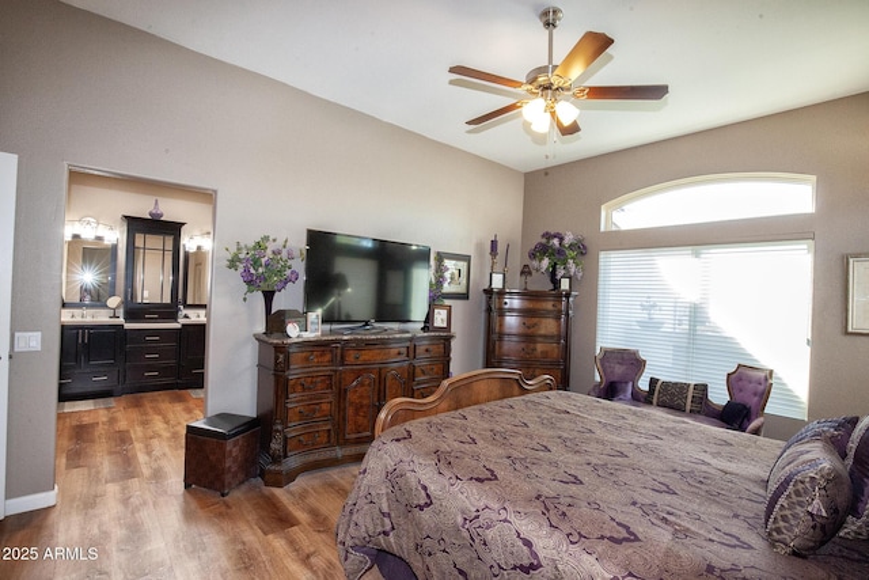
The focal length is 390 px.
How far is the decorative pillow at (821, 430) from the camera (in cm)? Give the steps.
Opposite edges: (781, 453), (860, 418)
Real span ≈ 32.4 cm
Span in pixels = √((860 − 781)² + (453 − 418)²) = 86 px
Depth = focal length × real span / span in pixels = 390 × 32.4 / 86 = 146.9 cm
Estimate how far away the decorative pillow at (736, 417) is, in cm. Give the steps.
Opposite edges: (720, 412), (748, 420)
Real span ≈ 23.7 cm
Span in pixels = √((748 − 720)² + (420 − 412)²) = 29 px
Depth = focal length × real span / span in pixels = 390 × 23.7 / 29 = 318.7 cm
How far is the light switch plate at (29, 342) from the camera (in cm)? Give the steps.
Opposite edges: (13, 342), (41, 342)
Real span ≈ 17.5 cm
Span in pixels = 41 − 13 = 28 px
Depth = focal length × real span / span in pixels = 390 × 17.5 / 28 = 243.8 cm
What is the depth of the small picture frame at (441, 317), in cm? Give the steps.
Opposite edges: (440, 304), (440, 331)
Real span ≈ 27.9 cm
Span in pixels = 331 − 304 = 27 px
Depth = focal length × real span / span in pixels = 390 × 27.9 / 27 = 403.0 cm
